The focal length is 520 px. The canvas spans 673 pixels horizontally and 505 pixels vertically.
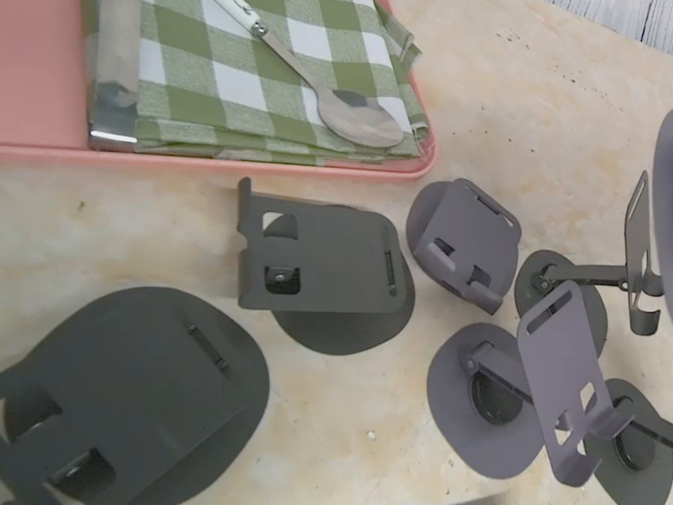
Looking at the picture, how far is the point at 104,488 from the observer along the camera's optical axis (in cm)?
21.5

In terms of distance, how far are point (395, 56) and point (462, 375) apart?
8.44 inches

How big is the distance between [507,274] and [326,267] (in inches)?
4.93

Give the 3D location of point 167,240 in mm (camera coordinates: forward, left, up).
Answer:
(274, 71, 5)

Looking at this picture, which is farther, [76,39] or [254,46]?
[254,46]

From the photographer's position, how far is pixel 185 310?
246 millimetres

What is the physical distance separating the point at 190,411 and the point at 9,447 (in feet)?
0.166

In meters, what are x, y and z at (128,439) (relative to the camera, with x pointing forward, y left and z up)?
(0.218, 0.068, -0.062)

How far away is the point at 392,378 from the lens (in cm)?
27.8

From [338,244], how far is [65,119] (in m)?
0.128

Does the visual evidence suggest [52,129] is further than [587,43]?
No

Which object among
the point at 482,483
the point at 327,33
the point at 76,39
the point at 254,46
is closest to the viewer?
the point at 482,483

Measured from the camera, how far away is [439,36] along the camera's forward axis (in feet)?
1.420

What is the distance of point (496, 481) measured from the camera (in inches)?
10.60

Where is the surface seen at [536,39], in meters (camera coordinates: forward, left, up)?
(0.495, -0.202, 0.204)

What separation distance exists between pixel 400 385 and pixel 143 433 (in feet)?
0.377

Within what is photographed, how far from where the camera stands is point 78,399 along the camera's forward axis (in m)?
0.219

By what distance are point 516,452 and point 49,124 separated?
10.64 inches

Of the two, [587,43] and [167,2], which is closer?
[167,2]

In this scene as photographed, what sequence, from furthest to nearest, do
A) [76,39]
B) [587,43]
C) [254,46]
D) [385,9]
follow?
[587,43] > [385,9] > [254,46] > [76,39]

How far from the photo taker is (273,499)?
0.777 ft

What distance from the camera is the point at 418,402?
0.277m

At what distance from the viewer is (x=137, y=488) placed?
21.2 centimetres
